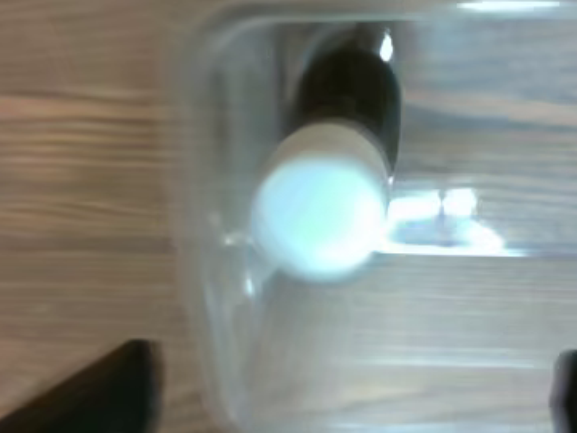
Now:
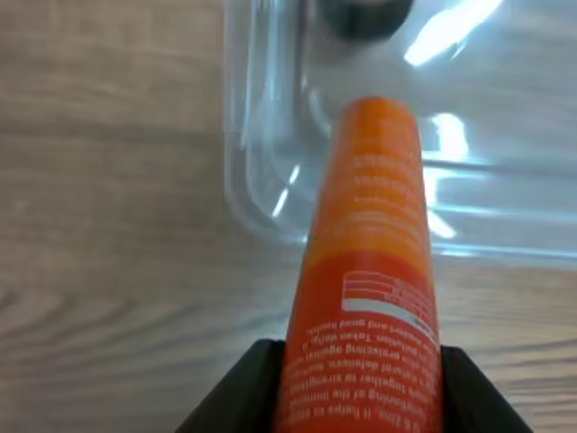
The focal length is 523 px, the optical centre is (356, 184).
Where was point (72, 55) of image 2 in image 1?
[61, 176]
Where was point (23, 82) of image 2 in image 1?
[19, 204]
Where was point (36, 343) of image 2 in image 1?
hidden
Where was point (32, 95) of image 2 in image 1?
[30, 215]
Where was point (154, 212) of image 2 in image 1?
[165, 310]
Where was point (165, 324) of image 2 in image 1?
[190, 401]
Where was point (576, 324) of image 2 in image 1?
out of view
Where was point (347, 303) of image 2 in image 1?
out of view
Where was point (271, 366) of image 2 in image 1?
on the gripper
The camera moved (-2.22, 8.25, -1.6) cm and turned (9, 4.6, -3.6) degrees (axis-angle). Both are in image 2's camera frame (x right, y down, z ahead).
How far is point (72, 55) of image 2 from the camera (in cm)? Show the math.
Same point in image 1: (61, 176)
Lens distortion: small
With the camera's turn undone = (61, 176) rotated by (-9, -4.6, 3.6) degrees = (-1, 239)
Parallax in y = 239 − 55 = 184 px
Pixels from centre = 239 − 184 = 55 px
Depth = (focal length × move down − pixels from centre × move ahead) / parallax = (523 × 8.25 − 55 × (-1.6)) / 184 = (4314.75 − (-88)) / 184 = 4402.75 / 184 = 23.9 cm
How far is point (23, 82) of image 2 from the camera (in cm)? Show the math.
Same point in image 1: (19, 204)
Lens distortion: small
With the camera's turn undone = (19, 204) rotated by (-9, -4.6, 3.6) degrees = (-53, 267)
Parallax in y = 267 − 82 = 185 px
Pixels from centre = 267 − 184 = 83 px
Depth = (focal length × move down − pixels from centre × move ahead) / parallax = (523 × 8.25 − 83 × (-1.6)) / 185 = (4314.75 − (-132.8)) / 185 = 4447.55 / 185 = 24.0 cm
